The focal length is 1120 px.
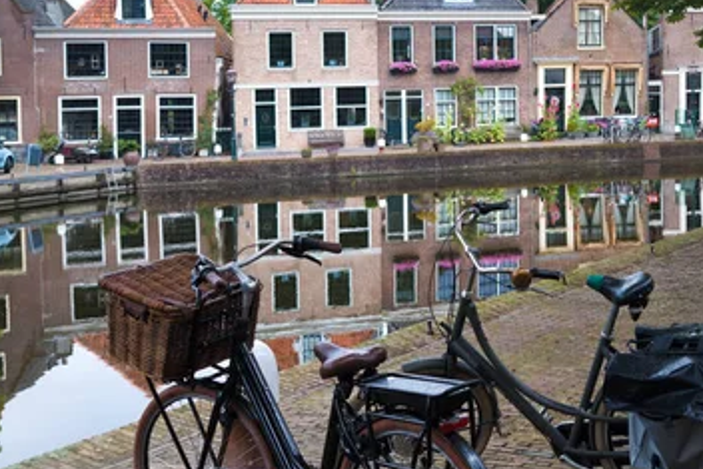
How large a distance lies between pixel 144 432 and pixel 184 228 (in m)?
16.9

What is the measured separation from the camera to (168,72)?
3771 centimetres

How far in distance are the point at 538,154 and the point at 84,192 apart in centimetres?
1374

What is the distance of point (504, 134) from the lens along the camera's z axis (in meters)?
39.3

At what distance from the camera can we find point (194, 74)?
37.9m

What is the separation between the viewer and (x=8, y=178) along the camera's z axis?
87.8ft

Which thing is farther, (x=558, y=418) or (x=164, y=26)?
(x=164, y=26)

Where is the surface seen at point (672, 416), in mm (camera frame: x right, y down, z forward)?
(1019, 579, 3575)

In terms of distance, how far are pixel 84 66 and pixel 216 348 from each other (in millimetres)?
35235

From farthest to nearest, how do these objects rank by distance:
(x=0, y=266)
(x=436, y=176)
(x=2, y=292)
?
(x=436, y=176)
(x=0, y=266)
(x=2, y=292)

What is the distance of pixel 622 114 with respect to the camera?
42.3m

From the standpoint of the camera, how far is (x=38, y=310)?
11768 mm

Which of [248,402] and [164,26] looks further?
[164,26]

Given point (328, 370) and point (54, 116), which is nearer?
point (328, 370)

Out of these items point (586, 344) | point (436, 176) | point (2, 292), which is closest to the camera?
point (586, 344)

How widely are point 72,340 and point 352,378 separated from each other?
287 inches

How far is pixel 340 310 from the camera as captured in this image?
36.5 ft

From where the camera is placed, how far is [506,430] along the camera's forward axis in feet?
17.8

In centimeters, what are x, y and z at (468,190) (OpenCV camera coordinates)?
(293, -110, 2832)

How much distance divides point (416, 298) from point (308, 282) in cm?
156

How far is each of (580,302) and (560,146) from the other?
26.2 metres

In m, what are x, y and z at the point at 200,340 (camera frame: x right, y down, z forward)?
(-0.48, 0.34, 3.53)

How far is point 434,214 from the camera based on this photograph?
21315mm
